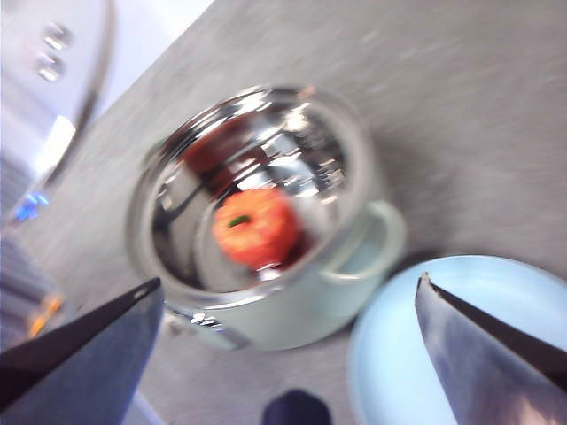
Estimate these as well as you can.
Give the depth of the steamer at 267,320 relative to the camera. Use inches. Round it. 12 in
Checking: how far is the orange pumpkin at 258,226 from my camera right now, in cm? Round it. 36 cm
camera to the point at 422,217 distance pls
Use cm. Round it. 42 cm
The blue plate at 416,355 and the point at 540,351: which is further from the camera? the blue plate at 416,355
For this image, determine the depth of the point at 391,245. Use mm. 288 mm
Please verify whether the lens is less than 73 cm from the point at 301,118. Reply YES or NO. YES
